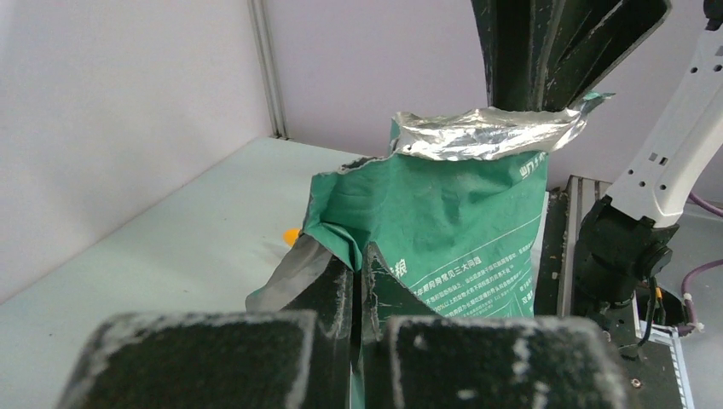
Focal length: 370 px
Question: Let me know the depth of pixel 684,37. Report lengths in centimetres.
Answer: 54.9 centimetres

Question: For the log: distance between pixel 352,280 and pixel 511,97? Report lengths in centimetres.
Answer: 13.7 centimetres

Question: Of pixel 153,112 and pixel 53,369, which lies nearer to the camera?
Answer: pixel 53,369

